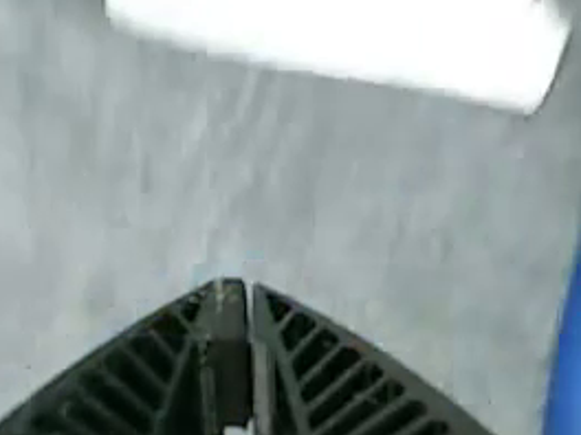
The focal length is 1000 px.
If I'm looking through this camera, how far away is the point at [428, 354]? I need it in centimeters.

25.9cm.

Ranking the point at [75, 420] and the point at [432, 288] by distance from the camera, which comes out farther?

The point at [432, 288].

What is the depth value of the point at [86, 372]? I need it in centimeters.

10.9cm.

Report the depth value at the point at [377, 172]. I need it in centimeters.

24.6cm.

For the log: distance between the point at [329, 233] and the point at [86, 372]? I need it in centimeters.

14.5cm.

